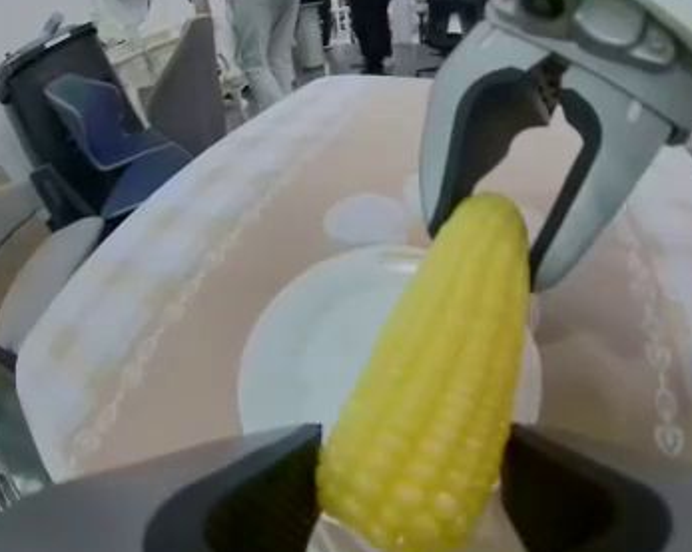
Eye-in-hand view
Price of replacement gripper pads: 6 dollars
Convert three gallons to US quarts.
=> Three gallons is 12 US quarts.
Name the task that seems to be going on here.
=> handing corn between two grippers
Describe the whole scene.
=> A gripper at the top and another at the bottom edge are both at a yellow corn cob, over a table with a patterned tan and white cover. A white plate sits on the table beneath the corn. Chairs, a dark bin and the legs of people standing are visible in the background.
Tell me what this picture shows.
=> A yellow corn cob is held between gripper jaws above a white plate on a table.
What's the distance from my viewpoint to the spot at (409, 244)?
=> 206 millimetres.
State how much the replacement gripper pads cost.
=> The replacement gripper pads cost 6 dollars.
